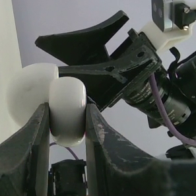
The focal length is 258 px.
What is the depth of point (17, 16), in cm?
77.7
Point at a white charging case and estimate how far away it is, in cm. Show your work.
Position in the image: (66, 100)
Edges: (67, 76), (67, 146)
Span in pixels = 146 - 76 = 70 px
True span ~ 3.9 cm
Depth = focal length * true span / span in pixels = 258 * 3.9 / 70 = 14.4 cm
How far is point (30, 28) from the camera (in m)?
0.789
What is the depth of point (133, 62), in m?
0.250
